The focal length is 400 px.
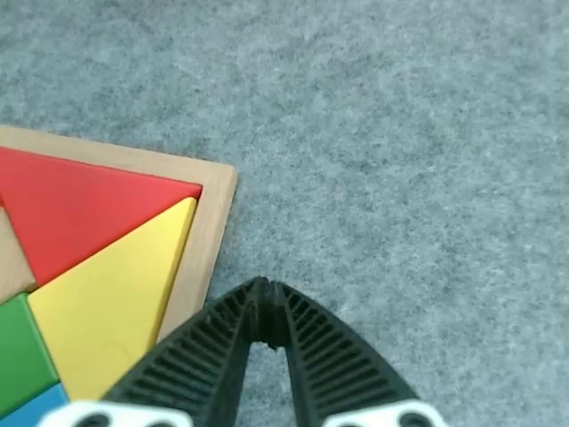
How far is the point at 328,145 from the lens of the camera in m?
0.160

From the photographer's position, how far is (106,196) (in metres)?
0.151

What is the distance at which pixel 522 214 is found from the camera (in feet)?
0.478

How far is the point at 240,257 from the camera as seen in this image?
0.491 feet

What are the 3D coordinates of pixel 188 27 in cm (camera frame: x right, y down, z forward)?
(-4.8, -8.4, 18.1)

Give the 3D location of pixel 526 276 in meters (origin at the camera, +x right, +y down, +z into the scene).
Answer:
(0.080, 0.022, 0.140)

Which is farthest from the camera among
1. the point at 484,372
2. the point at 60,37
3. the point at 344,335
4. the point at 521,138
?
the point at 60,37

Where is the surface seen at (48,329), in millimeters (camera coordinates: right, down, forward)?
(-85, 40, 139)

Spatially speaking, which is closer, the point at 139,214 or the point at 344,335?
the point at 344,335

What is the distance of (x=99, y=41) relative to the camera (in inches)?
7.20

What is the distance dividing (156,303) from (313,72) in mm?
110

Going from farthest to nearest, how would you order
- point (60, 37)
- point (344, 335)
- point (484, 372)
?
1. point (60, 37)
2. point (484, 372)
3. point (344, 335)

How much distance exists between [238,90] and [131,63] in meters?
0.051

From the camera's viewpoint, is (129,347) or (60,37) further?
(60,37)

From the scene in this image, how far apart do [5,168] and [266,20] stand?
124 mm

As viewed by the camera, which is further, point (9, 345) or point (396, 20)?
point (396, 20)

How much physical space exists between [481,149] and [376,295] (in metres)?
0.069

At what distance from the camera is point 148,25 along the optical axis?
7.21 inches

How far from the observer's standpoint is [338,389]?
83mm

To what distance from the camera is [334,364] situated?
8.9cm

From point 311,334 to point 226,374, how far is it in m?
0.023

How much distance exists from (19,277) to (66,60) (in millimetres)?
99

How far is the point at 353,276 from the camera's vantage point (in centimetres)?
14.5
